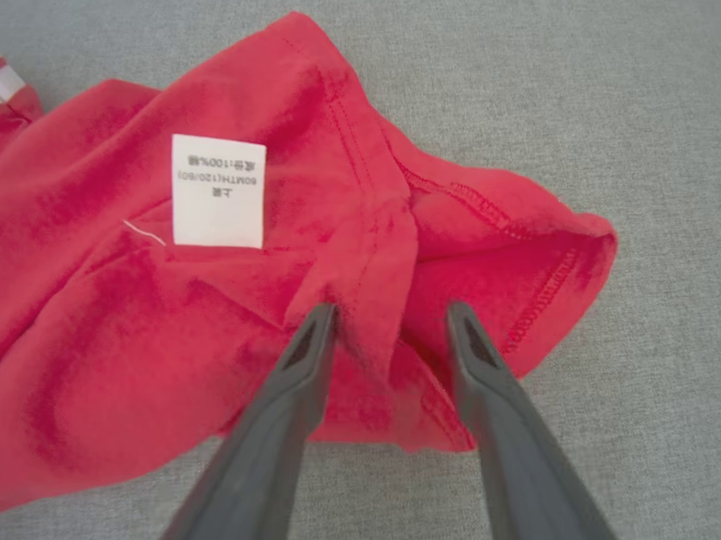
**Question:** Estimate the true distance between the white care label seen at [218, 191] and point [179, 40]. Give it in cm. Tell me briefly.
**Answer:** The distance is about 13.3 centimetres.

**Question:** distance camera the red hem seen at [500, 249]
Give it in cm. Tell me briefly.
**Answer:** Looks like 14.1 centimetres.

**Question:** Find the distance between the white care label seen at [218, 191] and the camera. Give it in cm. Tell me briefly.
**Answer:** It's roughly 13.5 centimetres from the lens.

